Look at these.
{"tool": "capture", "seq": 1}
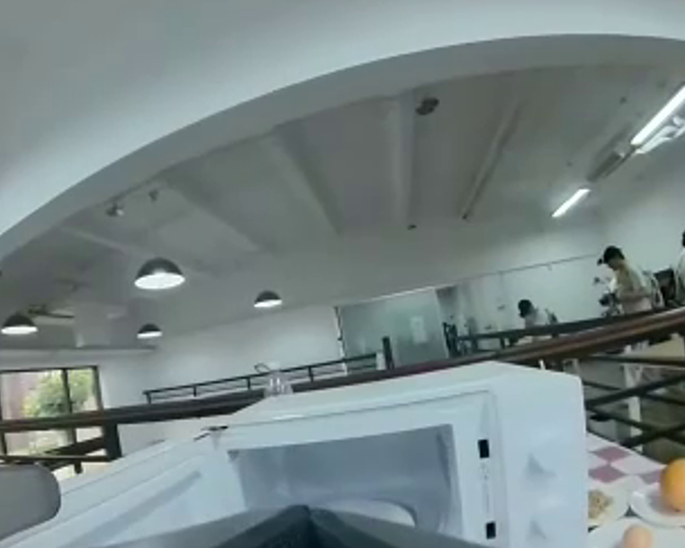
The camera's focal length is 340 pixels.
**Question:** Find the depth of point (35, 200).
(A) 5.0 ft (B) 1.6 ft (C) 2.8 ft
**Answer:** A

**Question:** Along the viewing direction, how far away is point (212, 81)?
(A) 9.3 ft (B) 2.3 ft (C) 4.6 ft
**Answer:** C

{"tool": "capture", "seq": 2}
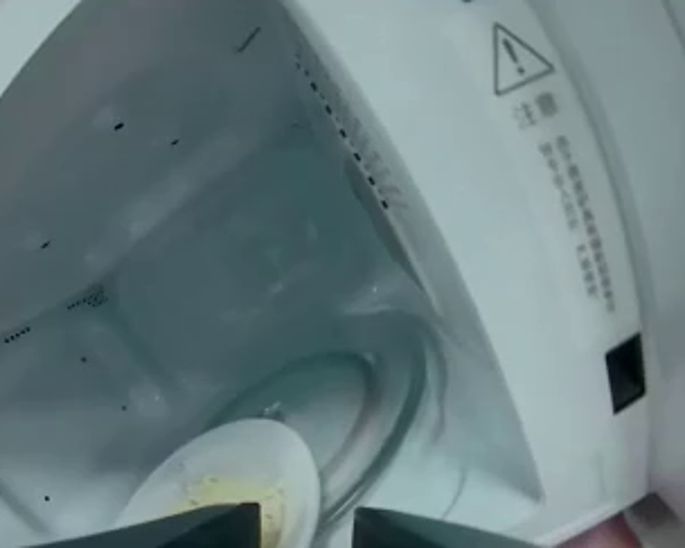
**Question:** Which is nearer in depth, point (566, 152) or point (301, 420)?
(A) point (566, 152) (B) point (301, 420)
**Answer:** A

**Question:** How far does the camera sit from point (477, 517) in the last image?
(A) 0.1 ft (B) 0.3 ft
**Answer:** B

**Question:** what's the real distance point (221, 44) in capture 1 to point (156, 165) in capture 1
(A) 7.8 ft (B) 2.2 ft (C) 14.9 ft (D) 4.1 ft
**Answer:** B

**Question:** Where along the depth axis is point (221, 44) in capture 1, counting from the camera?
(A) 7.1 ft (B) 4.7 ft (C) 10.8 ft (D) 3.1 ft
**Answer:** B

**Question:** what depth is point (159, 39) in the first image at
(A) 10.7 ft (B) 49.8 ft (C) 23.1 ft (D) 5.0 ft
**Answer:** D

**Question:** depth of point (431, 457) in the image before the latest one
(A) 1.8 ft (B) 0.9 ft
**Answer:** A

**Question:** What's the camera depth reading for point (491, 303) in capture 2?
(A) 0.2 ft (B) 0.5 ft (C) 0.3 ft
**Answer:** A

